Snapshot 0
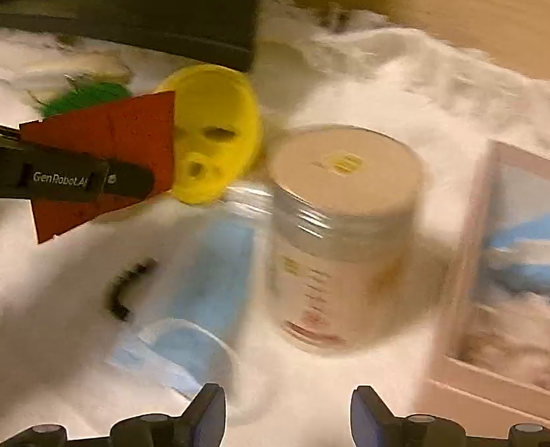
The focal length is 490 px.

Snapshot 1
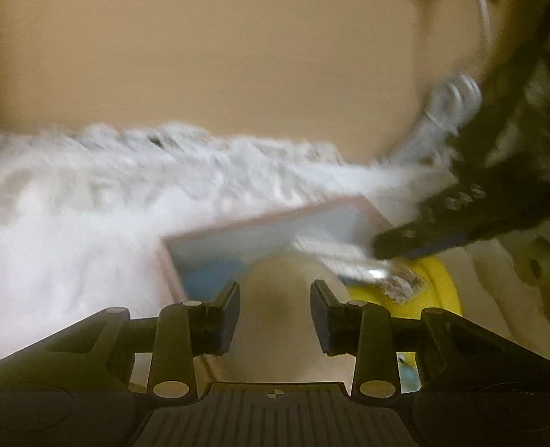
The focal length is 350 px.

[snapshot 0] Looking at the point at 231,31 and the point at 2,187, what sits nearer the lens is the point at 2,187.
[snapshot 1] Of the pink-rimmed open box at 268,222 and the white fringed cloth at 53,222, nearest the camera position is the white fringed cloth.
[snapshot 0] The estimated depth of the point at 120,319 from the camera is 281 millimeters.
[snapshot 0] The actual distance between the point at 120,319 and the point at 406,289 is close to 179 millimeters.
